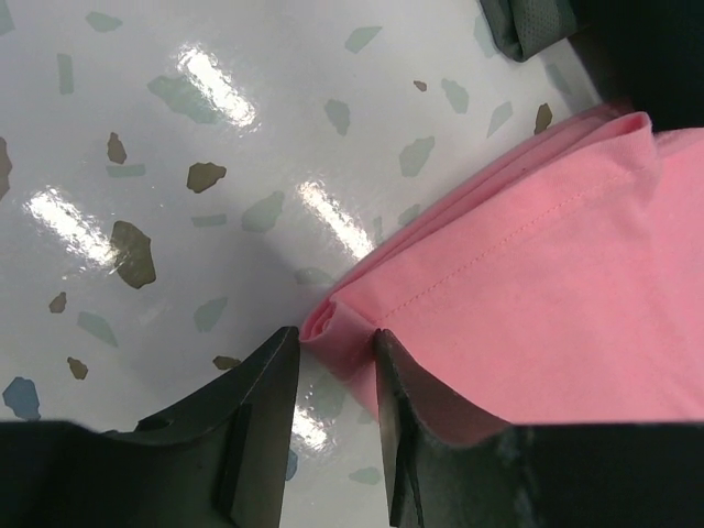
Who is nearer to the camera, the surface at [19, 382] or the surface at [482, 139]? -> That would be the surface at [19, 382].
